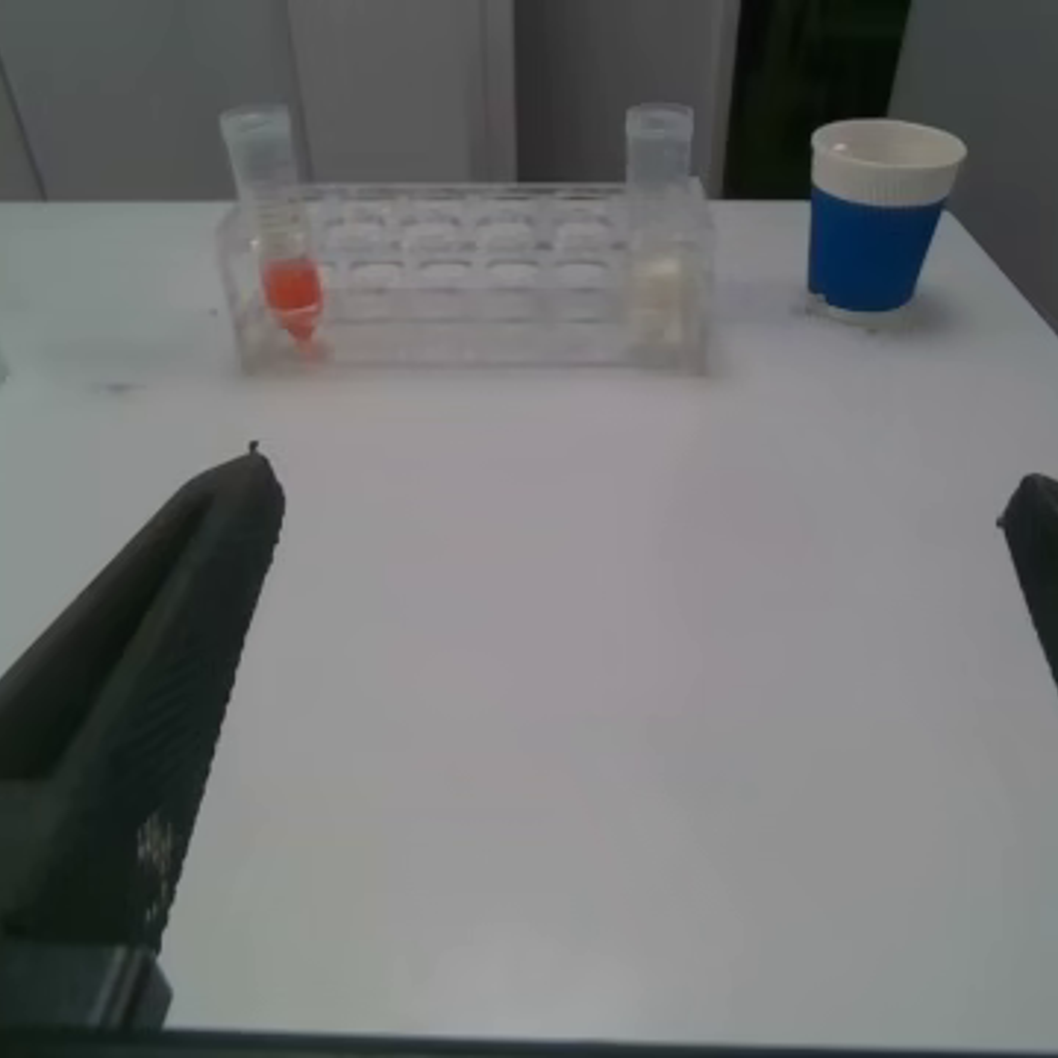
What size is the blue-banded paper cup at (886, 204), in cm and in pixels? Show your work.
Actual size: about 10.2 cm
Edges: (884, 313), (889, 122)
Size in the image = sqrt((889 - 884)^2 + (313 - 122)^2) = 191 px
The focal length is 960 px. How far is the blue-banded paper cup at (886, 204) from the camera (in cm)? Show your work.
Depth = focal length * actual size / size in the image = 960 * 10.2 / 191 = 51.3 cm
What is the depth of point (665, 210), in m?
0.453
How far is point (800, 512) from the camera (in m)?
0.398
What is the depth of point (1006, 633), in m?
0.346
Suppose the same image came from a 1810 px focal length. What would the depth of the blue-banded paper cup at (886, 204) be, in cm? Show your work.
Depth = focal length * actual size / size in the image = 1810 * 10.2 / 191 = 96.7 cm
